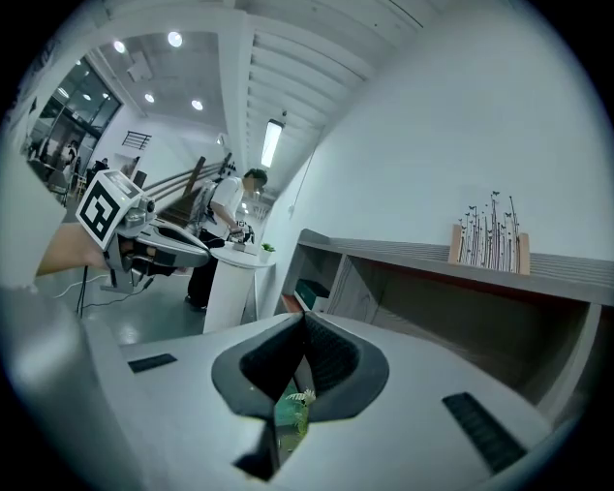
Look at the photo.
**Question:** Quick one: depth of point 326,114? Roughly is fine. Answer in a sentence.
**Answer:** Point 326,114 lies at roughly 1.4 m from the camera.

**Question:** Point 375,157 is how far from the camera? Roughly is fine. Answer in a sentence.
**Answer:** The depth of point 375,157 is 0.5 m.

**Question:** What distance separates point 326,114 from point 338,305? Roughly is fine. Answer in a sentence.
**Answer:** The segment joining point 326,114 and point 338,305 has a length of 2.1 m.

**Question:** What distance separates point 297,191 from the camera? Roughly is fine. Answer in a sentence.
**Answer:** Along the camera's viewing axis, point 297,191 is 1.6 m out.

